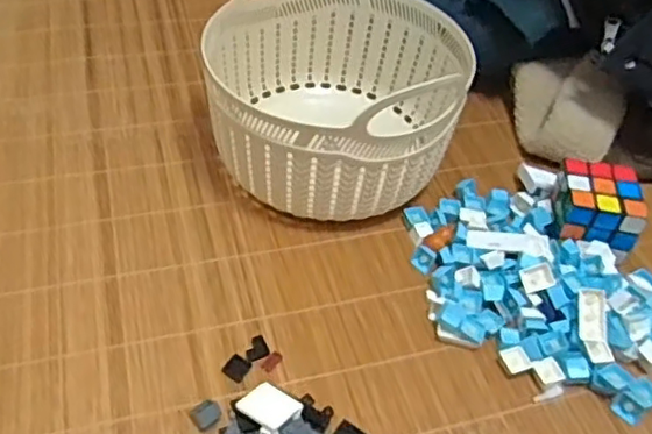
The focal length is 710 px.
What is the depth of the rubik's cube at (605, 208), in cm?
59.3
